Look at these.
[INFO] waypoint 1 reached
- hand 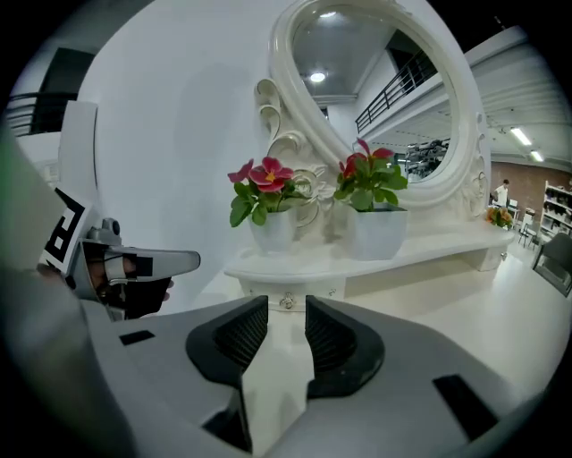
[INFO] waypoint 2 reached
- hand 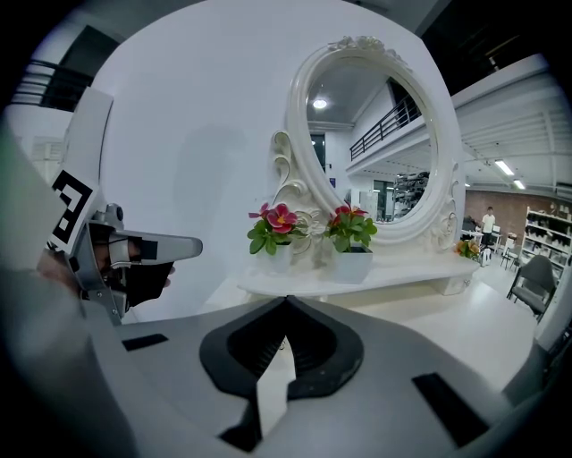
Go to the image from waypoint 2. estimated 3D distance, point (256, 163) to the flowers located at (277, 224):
215 mm
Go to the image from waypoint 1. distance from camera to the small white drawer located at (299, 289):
181 mm
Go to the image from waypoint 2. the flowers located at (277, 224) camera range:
235 mm
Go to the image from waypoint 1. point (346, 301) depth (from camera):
206 mm
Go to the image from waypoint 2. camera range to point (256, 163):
345 mm
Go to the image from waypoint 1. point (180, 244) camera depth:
375 mm
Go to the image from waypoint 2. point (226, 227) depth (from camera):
390 mm
